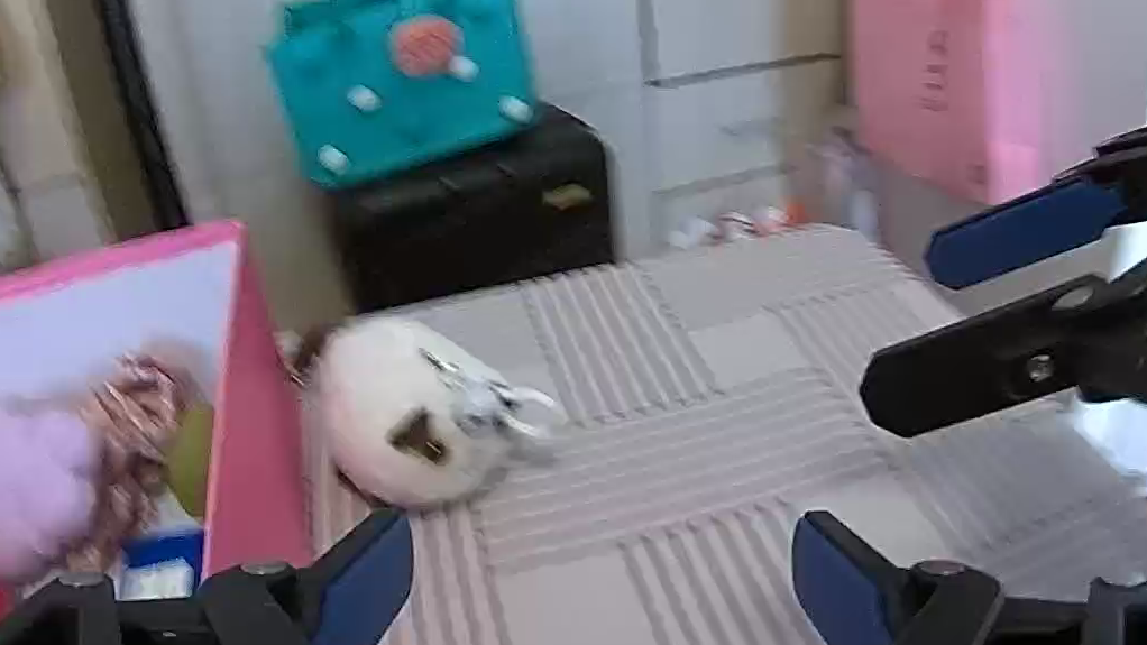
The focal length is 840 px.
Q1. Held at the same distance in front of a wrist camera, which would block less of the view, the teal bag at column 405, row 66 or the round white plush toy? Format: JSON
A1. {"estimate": "the round white plush toy"}

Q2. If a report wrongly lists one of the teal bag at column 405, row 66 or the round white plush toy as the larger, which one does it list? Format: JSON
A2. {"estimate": "the round white plush toy"}

